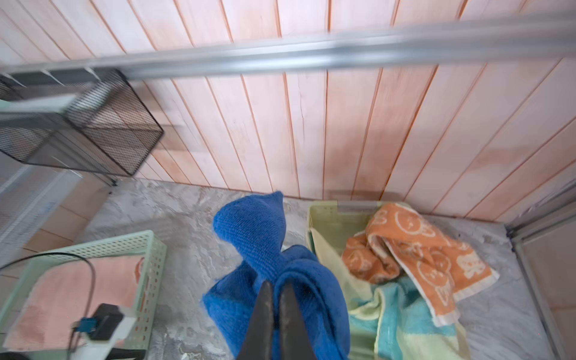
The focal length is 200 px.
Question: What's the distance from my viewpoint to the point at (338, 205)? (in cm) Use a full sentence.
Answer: The estimated depth of the point at (338, 205) from the camera is 44.2 cm.

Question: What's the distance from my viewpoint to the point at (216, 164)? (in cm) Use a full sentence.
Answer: The estimated depth of the point at (216, 164) from the camera is 55.2 cm.

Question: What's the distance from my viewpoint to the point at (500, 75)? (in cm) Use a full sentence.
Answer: The estimated depth of the point at (500, 75) from the camera is 25.6 cm.

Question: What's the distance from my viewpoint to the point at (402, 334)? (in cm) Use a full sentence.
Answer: The estimated depth of the point at (402, 334) from the camera is 31.8 cm.

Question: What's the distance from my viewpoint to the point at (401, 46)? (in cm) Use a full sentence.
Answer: The estimated depth of the point at (401, 46) from the camera is 21.8 cm.

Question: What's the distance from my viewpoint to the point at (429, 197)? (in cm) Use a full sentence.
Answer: The estimated depth of the point at (429, 197) from the camera is 45.1 cm.

